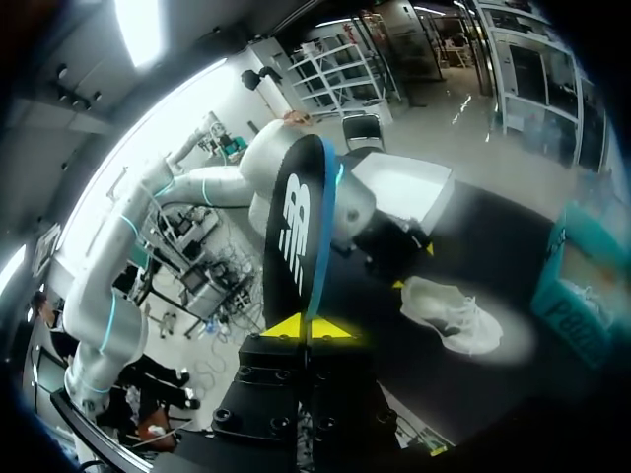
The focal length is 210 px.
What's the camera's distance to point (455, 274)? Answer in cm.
45.4
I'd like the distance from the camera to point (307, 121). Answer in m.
4.659
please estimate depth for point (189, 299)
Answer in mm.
1749
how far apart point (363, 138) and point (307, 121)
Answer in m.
3.973
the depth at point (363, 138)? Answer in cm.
138.2
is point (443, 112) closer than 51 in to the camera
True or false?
false
